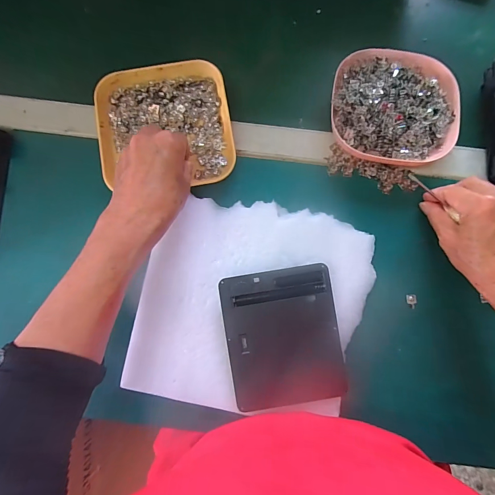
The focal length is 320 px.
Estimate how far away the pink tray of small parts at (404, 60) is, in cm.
36.4
